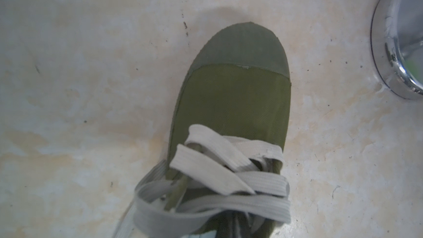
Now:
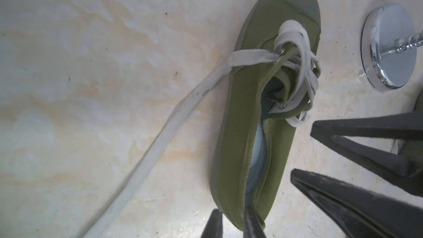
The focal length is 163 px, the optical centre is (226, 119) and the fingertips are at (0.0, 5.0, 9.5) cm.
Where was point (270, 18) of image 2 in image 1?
[203, 94]
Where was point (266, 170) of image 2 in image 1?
out of view
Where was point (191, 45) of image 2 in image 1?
[123, 145]
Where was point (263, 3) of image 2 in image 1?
[191, 77]
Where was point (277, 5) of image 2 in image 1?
[212, 72]
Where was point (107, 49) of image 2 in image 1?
[27, 186]
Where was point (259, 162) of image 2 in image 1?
out of view
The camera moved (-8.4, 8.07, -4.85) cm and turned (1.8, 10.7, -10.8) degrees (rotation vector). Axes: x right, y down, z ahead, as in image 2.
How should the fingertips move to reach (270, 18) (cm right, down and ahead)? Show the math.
In image 1: (203, 94)
Lens distortion: small
With the camera's turn undone = (203, 94) rotated by (-1.8, -10.7, 10.8) degrees = (176, 91)
Parallax in x = 176 − 270 = -94 px
Pixels from centre = 176 − 226 = -50 px
Depth = (focal length × move right − pixels from centre × move ahead) ÷ parallax = (163 × (-8.4) − (-50) × (-4.85)) ÷ (-94) = (-1369.2 − 242.5) ÷ (-94) = -1611.7 ÷ (-94) = 17.1 cm
Right of the camera ≈ 4.6 cm
Down from the camera ≈ -10.0 cm
From the fingertips = (right, down, depth) − fingertips = (4.6, -10.0, 17.1) − (0.0, 5.0, 9.5) = (4.6, -15.0, 7.6) cm
Between the fingers? no
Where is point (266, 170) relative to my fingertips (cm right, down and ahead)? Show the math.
In image 1: out of view, so can't triangulate
Depth by eye ≈ 18.9 cm
Right of the camera ≈ 4.6 cm
Down from the camera ≈ 5.5 cm
From the fingertips = (right, down, depth) − fingertips = (4.6, 5.5, 18.9) − (0.0, 5.0, 9.5) = (4.6, 0.5, 9.4) cm
Between the fingers? no
